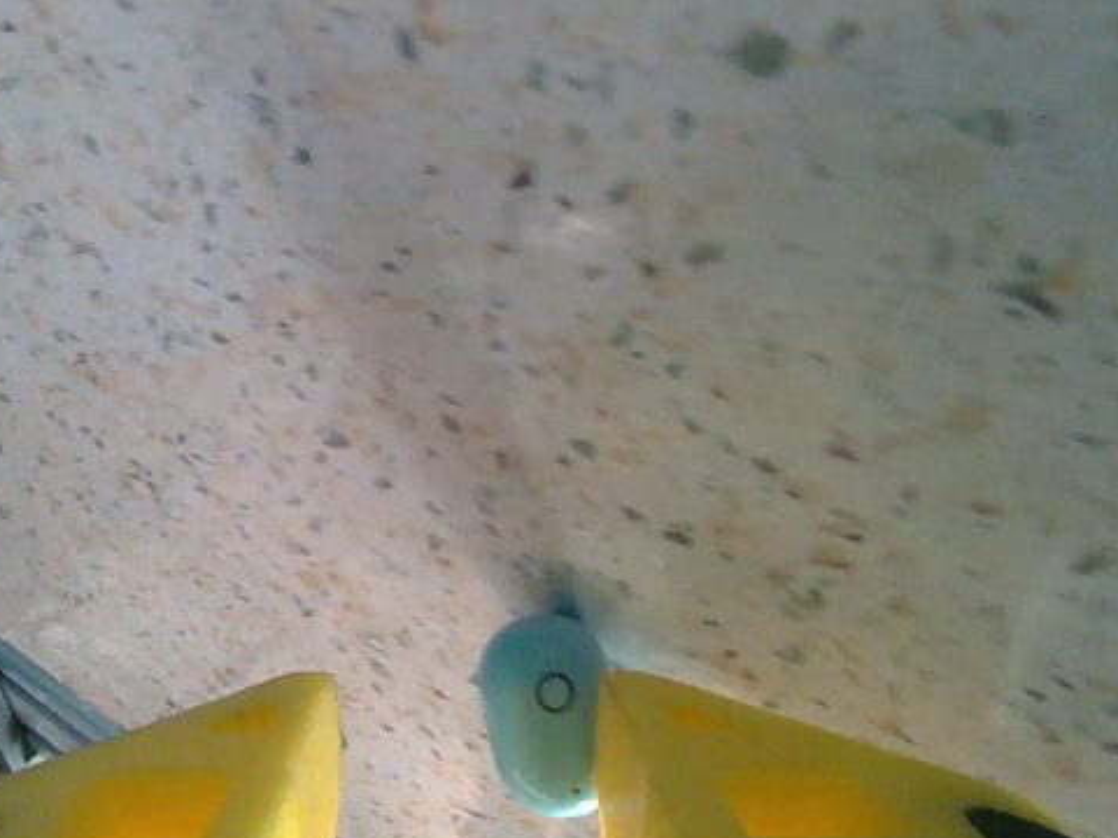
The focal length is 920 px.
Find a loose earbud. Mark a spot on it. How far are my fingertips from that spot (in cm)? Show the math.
Where the fingertips would meet: pixel (466, 718), depth ~ 9.3 cm
Loose earbud: pixel (543, 715), depth ~ 10.2 cm
Forward = object depth - fingertip depth = 10.2 - 9.3 = 0.9 cm
Right of the fingertips ~ 0.9 cm
Down from the fingertips ~ 0.3 cm
Distance = sqrt(forward**2 + right**2 + down**2) = sqrt(0.9**2 + 0.9**2 + 0.3**2) = 1.3 cm
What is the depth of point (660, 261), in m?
0.075
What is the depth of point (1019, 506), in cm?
6.8
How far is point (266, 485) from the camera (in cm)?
13.1
